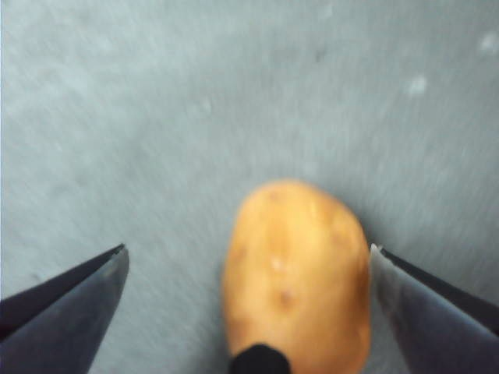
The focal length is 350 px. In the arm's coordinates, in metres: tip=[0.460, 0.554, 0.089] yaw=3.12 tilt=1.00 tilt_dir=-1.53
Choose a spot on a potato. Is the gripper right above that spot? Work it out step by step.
Potato: at (295, 282)
Where the gripper would land: (260, 280)
Offset right in the image ≈ 0.012 m
Offset up in the image ≈ -0.002 m
Image right, in the arm's axes = (cos(yaw), sin(yaw)) = (cos(3.12), sin(3.12)) = (-1.000, 0.022)
Image up, in the arm's axes = (-sin(yaw), cos(yaw)) = (-0.022, -1.000)
Move = offset right * image right + offset up * image up = 0.012 * (-1.000, 0.022) + (-0.002) * (-0.022, -1.000) = (-0.012, 0.002) m
New position = tip + move = (0.460, 0.554) + (-0.012, 0.002) = (0.448, 0.556) m
Length of the move = sqrt((-0.012)^2 + 0.002^2) = 0.012 m
Lined up (within 0.02 m)? 0.012 < 0.02, so yes
